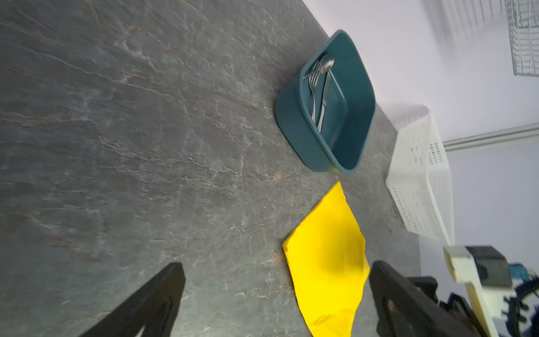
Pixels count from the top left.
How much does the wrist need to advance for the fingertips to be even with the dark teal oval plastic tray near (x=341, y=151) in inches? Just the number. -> 10.4
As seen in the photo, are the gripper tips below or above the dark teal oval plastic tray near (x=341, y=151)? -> below
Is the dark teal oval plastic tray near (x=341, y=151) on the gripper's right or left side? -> right
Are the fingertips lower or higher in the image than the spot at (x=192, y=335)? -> higher
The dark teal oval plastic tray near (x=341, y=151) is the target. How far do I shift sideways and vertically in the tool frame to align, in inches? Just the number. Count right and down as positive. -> [5.2, 1.9]
